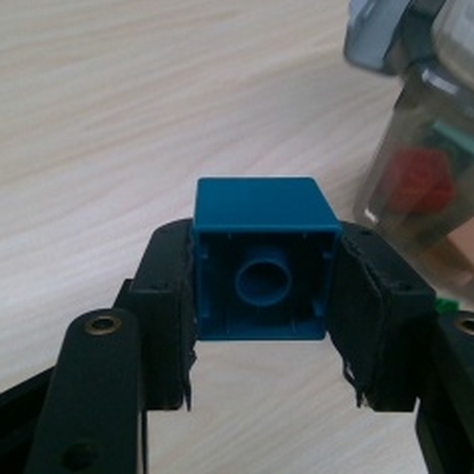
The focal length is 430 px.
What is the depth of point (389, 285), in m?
0.076
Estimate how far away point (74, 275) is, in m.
0.238
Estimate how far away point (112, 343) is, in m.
0.067
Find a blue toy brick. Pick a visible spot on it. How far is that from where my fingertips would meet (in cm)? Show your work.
Where the fingertips would meet: at (261, 263), depth: about 11.4 cm
Blue toy brick: at (267, 230), depth: about 9.2 cm
Forward = object depth - fingertip depth = 9.2 - 11.4 = -2.2 cm
Right of the fingertips: about 0.0 cm
Down from the fingertips: about -0.9 cm
Straight-line distance = sqrt(forward^2 + right^2 + down^2) = sqrt((-2.2)^2 + 0.0^2 + (-0.9)^2) = 2.4 cm
